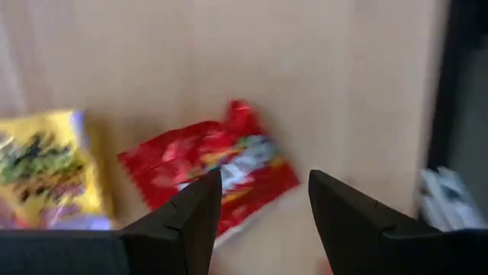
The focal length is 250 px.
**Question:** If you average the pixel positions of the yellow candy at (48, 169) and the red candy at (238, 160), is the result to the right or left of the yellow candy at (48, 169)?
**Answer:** right

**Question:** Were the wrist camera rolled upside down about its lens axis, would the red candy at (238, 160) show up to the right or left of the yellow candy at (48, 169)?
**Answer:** left

